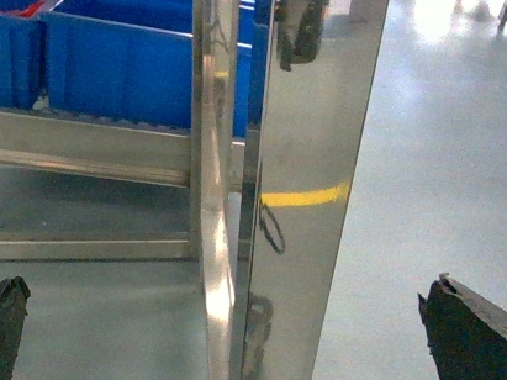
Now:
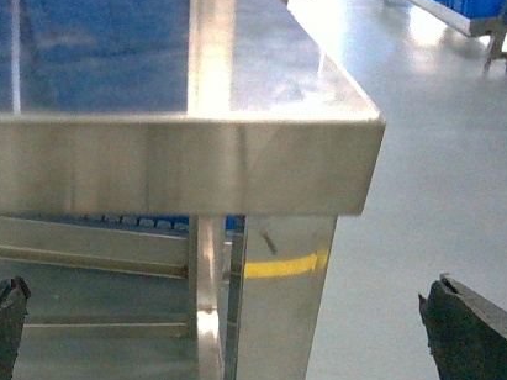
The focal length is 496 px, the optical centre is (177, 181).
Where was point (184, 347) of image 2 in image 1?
[184, 269]
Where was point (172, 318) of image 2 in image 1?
[172, 235]
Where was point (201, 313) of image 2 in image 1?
[206, 215]
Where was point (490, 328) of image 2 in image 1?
on the gripper
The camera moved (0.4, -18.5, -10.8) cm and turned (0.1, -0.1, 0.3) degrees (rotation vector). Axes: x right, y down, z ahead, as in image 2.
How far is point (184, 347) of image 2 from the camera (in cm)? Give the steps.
Match in image 1: (184, 269)
Lens distortion: small
With the camera's turn undone = (184, 269) rotated by (-0.1, 0.1, -0.3) degrees = (185, 270)
Disparity in y = 270 - 347 = -77 px
Pixels from centre = 270 - 181 = 89 px
Depth = (focal length * move down - pixels from centre * move ahead) / disparity = (496 * (-18.5) - 89 * (-10.8)) / (-77) = (-9176 - (-961.2)) / (-77) = -8214.8 / (-77) = 106.7 cm
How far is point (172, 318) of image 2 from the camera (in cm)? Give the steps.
Match in image 1: (172, 235)
Lens distortion: small
With the camera's turn undone = (172, 235) rotated by (-0.1, 0.1, -0.3) degrees = (173, 236)
Disparity in y = 236 - 318 = -82 px
Pixels from centre = 236 - 181 = 55 px
Depth = (focal length * move down - pixels from centre * move ahead) / disparity = (496 * (-18.5) - 55 * (-10.8)) / (-82) = (-9176 - (-594)) / (-82) = -8582 / (-82) = 104.7 cm
